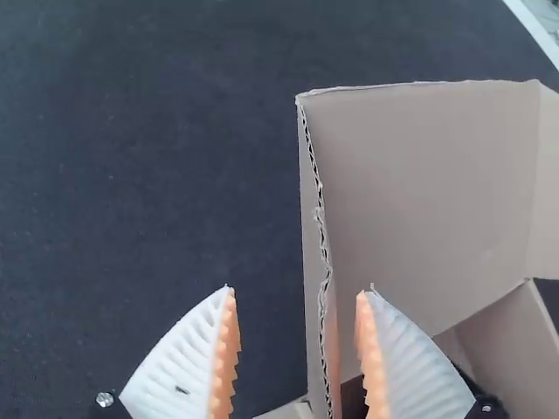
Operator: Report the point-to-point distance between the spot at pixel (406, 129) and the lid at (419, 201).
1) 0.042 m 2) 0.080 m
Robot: 1) 0.042 m
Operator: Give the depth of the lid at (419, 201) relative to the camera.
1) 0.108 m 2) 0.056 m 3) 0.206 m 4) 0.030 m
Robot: 3) 0.206 m
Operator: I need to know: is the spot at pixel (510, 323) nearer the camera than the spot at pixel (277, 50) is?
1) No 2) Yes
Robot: 2) Yes
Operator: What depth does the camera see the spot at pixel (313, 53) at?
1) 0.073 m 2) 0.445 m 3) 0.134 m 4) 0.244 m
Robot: 2) 0.445 m
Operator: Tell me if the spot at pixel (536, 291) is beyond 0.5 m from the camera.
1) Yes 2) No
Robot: 2) No
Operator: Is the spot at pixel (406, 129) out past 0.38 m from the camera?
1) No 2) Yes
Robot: 1) No
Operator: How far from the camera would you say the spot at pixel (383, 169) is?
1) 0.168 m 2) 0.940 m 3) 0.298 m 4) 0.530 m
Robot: 1) 0.168 m
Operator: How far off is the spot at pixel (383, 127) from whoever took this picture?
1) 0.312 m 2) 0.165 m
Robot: 2) 0.165 m
